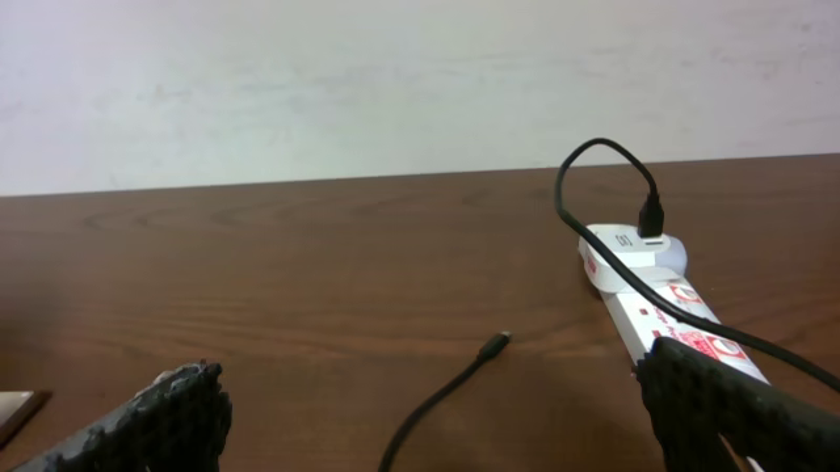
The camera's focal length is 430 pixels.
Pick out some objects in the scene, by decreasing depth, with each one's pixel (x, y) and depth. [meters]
1. black USB cable: [651, 214]; 0.315 m
2. black USB cable: [498, 342]; 0.314 m
3. white power strip: [660, 262]; 0.307 m

